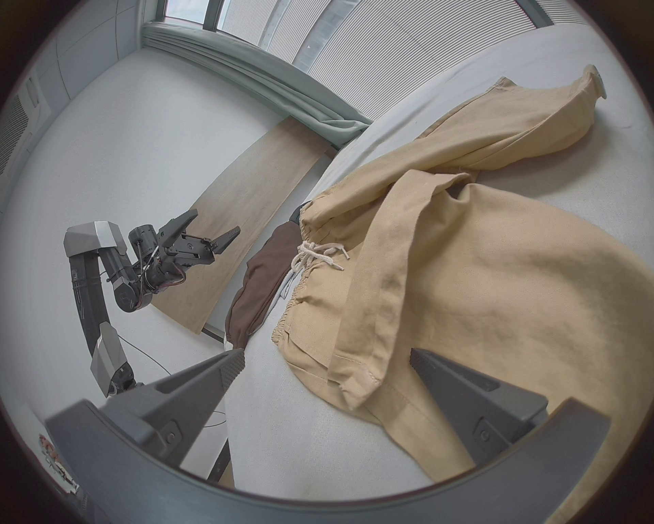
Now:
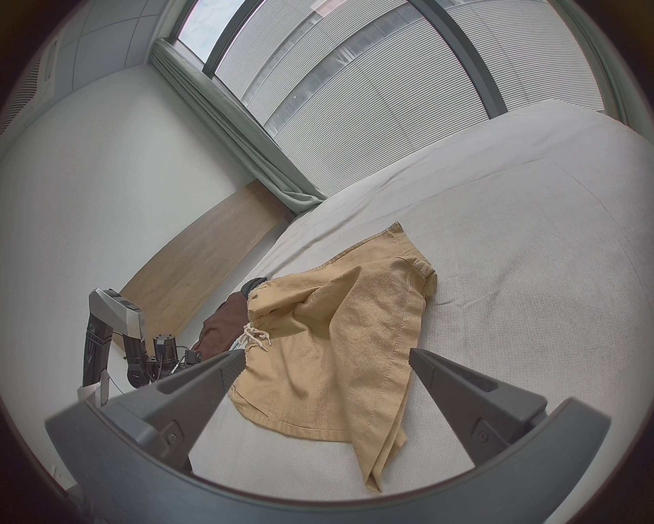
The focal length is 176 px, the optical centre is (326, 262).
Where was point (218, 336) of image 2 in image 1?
[266, 273]
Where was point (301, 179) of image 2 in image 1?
[341, 106]
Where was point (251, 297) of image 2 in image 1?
[305, 208]
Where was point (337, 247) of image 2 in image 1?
[419, 129]
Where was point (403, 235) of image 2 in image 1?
[520, 87]
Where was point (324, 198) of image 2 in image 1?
[370, 122]
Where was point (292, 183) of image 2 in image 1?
[331, 111]
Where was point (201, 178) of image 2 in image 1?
[228, 125]
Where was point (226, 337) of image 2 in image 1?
[275, 272]
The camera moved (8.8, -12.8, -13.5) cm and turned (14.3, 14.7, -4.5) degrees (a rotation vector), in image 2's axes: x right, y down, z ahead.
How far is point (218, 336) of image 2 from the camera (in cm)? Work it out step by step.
In image 1: (266, 273)
Lens distortion: too large to triangulate
Estimated depth ≈ 48.4 cm
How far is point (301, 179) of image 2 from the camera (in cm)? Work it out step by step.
In image 1: (341, 106)
Lens distortion: too large to triangulate
Estimated depth ≈ 123.4 cm
